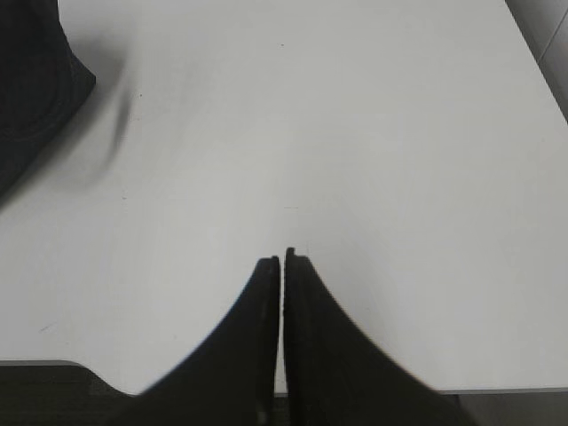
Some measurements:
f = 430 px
How far off is the lunch bag near x=31, y=80 from whoever took this picture in centimetres? Tell me briefly.
Depth: 35.6 cm.

hey which is further back, the surface at x=270, y=323 or the surface at x=352, y=240
Tell me briefly.
I think the surface at x=352, y=240.

Given the surface at x=464, y=99 and the surface at x=213, y=197, return the one closer to the camera. Tell me briefly.
The surface at x=213, y=197, it seems.

How far is the surface at x=299, y=312 from where the picture was taken in centimetres? Tell me briefly.
Estimated at 8.9 cm.

